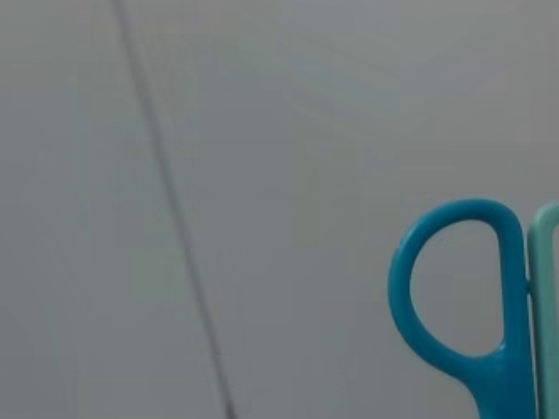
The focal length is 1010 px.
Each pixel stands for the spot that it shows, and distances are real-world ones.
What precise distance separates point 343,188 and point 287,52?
0.213 ft

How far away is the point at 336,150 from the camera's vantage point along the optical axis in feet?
1.430

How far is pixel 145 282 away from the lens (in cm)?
52.9

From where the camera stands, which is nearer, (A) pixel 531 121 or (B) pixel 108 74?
(A) pixel 531 121

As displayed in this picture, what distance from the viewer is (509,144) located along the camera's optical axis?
0.384m

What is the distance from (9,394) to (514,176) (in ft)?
1.237

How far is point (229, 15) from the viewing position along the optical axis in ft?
1.521

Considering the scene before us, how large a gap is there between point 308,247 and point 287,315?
0.120 ft

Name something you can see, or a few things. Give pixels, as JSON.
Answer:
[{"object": "blue scissors", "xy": [531, 349]}]

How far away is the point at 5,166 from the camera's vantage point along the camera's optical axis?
23.23 inches

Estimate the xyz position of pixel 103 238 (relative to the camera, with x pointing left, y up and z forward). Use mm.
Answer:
(94, -16, 545)

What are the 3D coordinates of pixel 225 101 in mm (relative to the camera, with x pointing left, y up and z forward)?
(25, 50, 473)

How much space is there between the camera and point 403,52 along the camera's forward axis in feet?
1.342

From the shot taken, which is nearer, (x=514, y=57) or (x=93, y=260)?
(x=514, y=57)

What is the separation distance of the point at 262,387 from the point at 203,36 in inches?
6.68

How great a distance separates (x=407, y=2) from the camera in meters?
0.405

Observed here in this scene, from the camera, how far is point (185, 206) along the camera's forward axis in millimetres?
502
